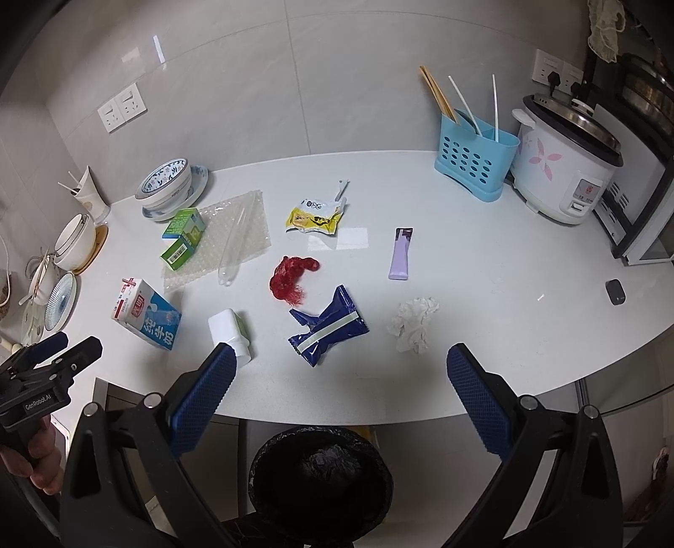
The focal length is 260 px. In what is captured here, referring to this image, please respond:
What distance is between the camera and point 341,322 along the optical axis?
0.31 metres

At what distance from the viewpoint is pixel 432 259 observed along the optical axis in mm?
380

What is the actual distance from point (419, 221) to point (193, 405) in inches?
16.63

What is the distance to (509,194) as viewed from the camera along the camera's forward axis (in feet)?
1.51

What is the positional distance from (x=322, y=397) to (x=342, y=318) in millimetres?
100

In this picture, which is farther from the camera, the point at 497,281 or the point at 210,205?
the point at 210,205

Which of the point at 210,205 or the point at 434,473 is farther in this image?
the point at 434,473

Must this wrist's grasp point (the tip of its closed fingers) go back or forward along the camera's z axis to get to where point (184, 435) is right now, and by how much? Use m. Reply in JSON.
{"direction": "back", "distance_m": 0.072}

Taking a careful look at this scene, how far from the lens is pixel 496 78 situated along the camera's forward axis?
362 mm

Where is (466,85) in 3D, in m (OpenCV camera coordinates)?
(0.261, -0.401, 0.395)

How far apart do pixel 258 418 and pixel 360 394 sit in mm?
130

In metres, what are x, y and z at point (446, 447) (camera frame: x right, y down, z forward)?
(0.432, 0.727, 0.858)

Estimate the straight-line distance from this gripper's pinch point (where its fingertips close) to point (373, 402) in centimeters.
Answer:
18.7

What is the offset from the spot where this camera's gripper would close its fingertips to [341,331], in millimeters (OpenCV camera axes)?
(-4, 33, 183)

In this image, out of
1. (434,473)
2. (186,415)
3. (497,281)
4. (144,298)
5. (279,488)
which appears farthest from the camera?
(434,473)

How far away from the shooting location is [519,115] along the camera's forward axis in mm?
333

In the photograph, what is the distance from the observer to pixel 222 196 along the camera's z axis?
1.697 feet

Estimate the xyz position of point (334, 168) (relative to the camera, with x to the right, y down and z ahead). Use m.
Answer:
(-0.020, -0.229, 0.529)

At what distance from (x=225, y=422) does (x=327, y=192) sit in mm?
897

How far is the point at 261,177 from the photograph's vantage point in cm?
54.0

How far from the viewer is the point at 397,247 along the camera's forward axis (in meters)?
0.39

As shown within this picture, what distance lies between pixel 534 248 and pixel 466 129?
0.25m

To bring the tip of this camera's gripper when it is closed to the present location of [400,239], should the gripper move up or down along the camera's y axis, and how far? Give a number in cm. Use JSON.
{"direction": "up", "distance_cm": 9.2}

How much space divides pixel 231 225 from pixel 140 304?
231 mm

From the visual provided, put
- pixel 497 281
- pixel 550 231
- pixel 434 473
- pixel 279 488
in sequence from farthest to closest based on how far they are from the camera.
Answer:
1. pixel 434 473
2. pixel 279 488
3. pixel 550 231
4. pixel 497 281

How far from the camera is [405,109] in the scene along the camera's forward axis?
465mm

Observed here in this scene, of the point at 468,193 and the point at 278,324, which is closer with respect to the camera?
the point at 278,324
